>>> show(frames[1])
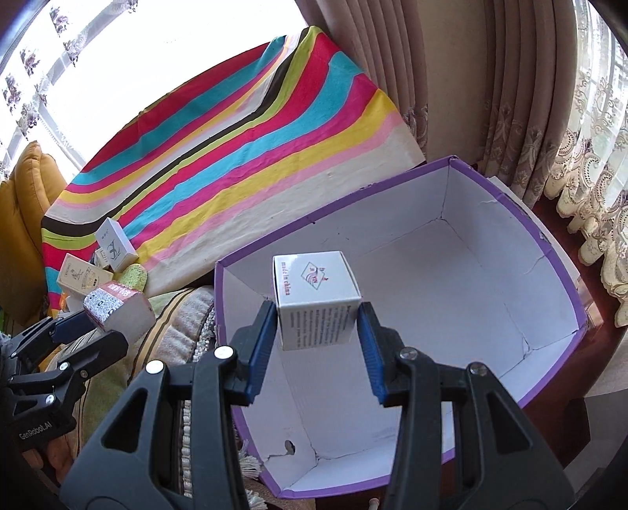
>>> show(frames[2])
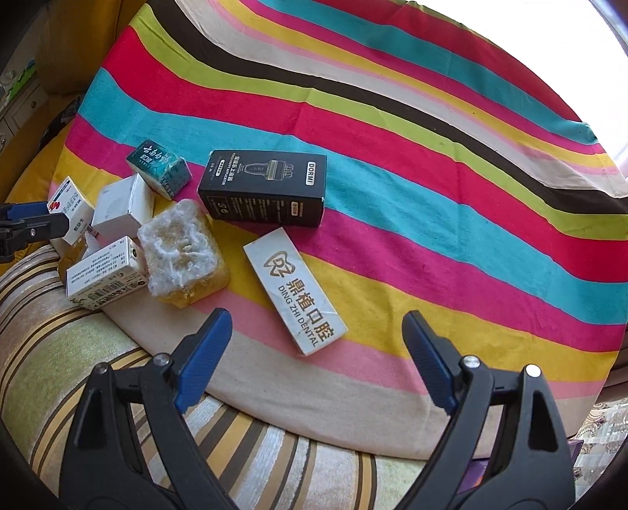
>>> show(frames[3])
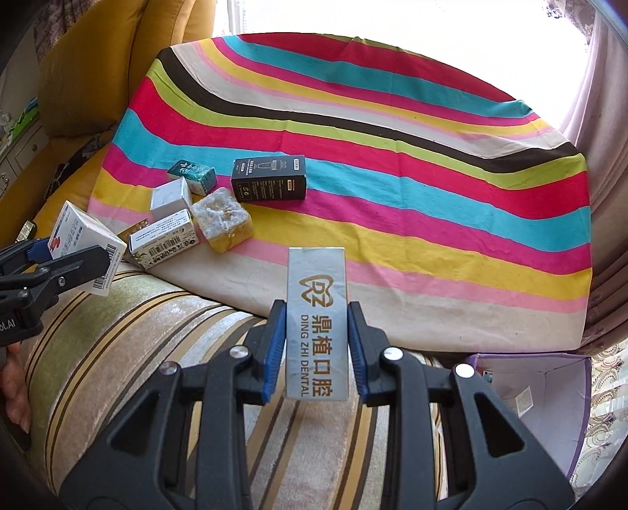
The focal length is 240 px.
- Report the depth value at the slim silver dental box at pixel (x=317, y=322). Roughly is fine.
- Along the camera's viewing axis, the slim silver dental box at pixel (x=317, y=322) is 0.11 m out.
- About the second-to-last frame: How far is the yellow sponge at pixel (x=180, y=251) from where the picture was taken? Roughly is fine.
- The distance between the lens and the yellow sponge at pixel (x=180, y=251) is 0.13 m.
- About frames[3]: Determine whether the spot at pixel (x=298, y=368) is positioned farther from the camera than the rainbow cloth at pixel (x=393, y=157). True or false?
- False.
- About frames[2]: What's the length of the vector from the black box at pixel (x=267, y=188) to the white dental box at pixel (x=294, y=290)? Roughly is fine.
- The segment joining the black box at pixel (x=267, y=188) and the white dental box at pixel (x=294, y=290) has a length of 0.06 m.
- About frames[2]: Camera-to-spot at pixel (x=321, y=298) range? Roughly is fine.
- The distance from the camera to the spot at pixel (x=321, y=298) is 0.14 m.
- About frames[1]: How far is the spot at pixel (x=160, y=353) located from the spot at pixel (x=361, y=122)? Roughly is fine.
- The spot at pixel (x=361, y=122) lies at a distance from the spot at pixel (x=160, y=353) of about 0.36 m.
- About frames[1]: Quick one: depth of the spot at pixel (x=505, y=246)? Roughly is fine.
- The distance from the camera to the spot at pixel (x=505, y=246) is 0.21 m.
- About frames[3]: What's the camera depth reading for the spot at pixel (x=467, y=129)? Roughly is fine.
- The camera is separated from the spot at pixel (x=467, y=129) by 0.44 m.
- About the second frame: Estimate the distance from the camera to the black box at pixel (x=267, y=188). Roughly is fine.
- Measured from the camera, the black box at pixel (x=267, y=188) is 0.14 m away.
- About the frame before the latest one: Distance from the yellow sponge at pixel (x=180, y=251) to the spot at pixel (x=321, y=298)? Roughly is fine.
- The distance separating the spot at pixel (x=321, y=298) and the yellow sponge at pixel (x=180, y=251) is roughly 0.09 m.
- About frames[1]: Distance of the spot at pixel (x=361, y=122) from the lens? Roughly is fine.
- The spot at pixel (x=361, y=122) sits 0.31 m from the camera.
